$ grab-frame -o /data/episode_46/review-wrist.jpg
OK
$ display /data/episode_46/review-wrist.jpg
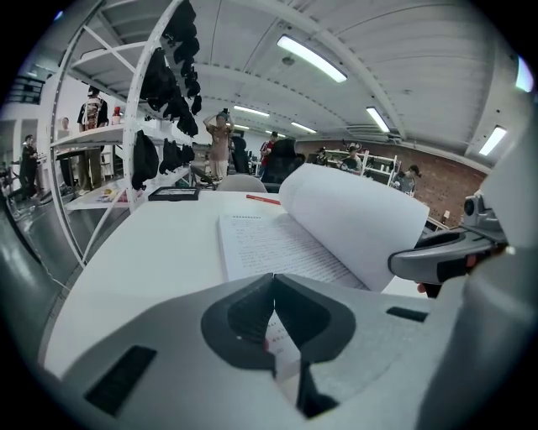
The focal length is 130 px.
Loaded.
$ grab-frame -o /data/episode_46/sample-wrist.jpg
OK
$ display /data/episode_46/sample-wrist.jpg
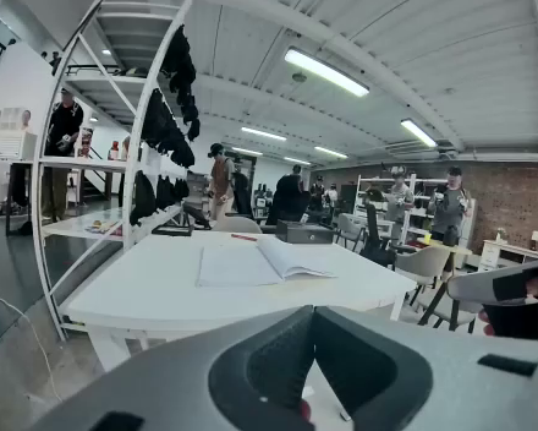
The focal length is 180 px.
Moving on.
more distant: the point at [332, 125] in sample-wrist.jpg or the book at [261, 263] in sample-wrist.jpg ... the point at [332, 125] in sample-wrist.jpg
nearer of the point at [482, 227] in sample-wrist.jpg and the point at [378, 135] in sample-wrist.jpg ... the point at [482, 227] in sample-wrist.jpg
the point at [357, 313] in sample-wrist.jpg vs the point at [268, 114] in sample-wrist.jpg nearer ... the point at [357, 313] in sample-wrist.jpg
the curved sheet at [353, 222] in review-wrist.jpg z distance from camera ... 6.2 inches
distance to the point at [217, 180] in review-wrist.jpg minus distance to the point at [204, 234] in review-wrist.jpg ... 71.4 inches
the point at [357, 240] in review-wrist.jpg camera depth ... 5.9 inches
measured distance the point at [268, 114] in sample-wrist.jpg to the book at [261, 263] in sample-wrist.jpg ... 172.1 inches
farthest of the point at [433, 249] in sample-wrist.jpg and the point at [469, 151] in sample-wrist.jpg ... the point at [469, 151] in sample-wrist.jpg
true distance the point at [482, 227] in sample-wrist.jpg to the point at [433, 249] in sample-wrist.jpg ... 131.0 inches
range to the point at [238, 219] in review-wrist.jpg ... 10.5 inches
